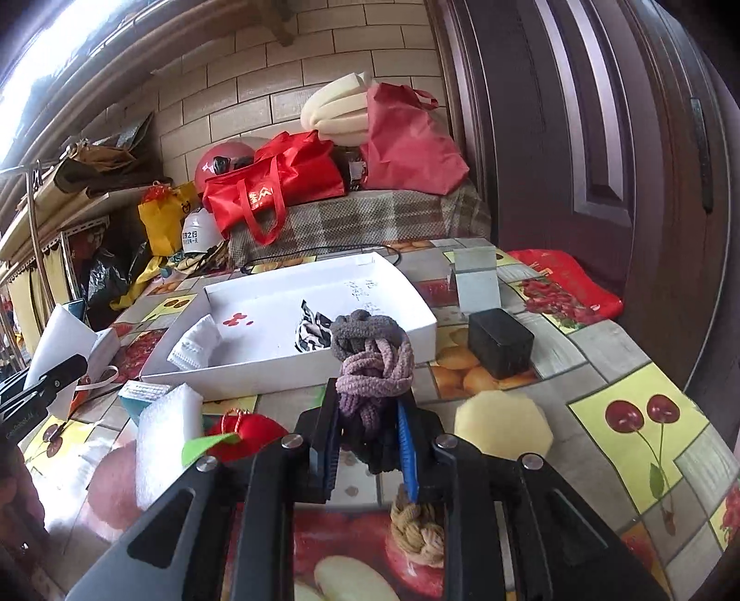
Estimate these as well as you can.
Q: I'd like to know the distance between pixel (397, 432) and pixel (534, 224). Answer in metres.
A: 0.806 metres
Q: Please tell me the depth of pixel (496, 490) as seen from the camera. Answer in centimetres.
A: 6.2 centimetres
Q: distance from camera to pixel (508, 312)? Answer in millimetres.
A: 327 millimetres
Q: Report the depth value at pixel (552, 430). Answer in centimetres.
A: 16.5 centimetres
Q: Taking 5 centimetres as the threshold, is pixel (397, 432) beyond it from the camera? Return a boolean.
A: True
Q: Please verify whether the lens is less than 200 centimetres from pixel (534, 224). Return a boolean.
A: True
